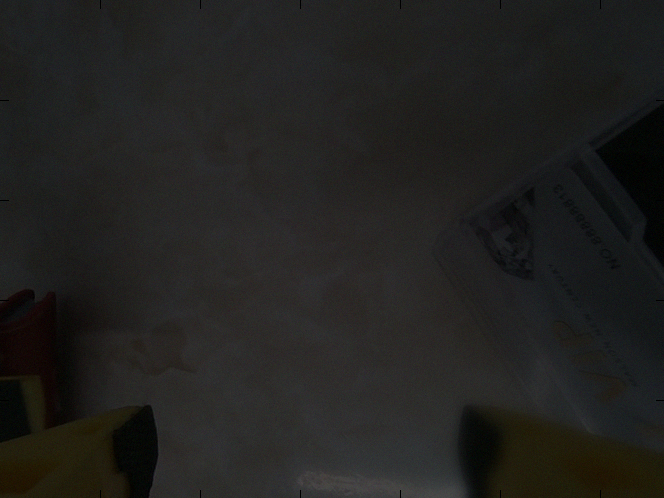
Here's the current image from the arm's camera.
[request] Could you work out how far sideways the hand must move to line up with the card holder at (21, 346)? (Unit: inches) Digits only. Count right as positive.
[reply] -5.4
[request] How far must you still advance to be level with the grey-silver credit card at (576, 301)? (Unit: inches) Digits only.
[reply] 1.3
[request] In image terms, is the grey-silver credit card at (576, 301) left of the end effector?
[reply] No
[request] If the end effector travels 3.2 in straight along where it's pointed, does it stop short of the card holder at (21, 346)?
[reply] Yes
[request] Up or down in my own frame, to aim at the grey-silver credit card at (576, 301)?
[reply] up
